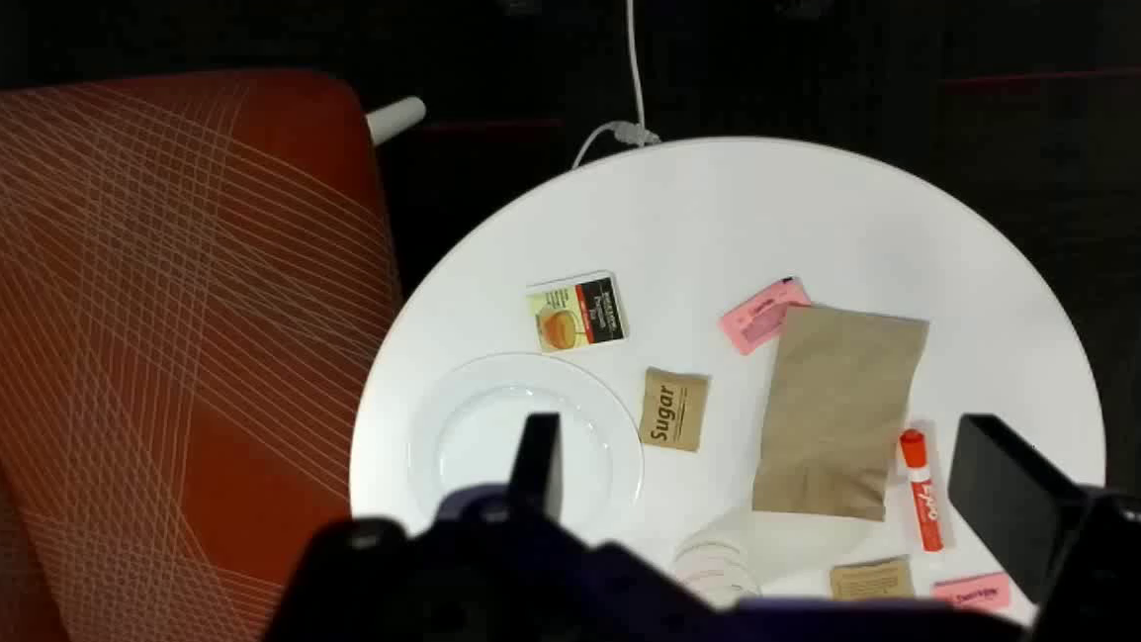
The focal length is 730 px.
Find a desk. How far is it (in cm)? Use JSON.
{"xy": [712, 224], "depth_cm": 51.0}
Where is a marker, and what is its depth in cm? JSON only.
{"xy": [921, 491], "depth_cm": 56.5}
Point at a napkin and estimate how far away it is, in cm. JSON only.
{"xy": [841, 406], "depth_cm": 54.5}
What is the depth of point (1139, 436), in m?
1.375
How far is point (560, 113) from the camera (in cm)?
122.3
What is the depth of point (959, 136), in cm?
119.7
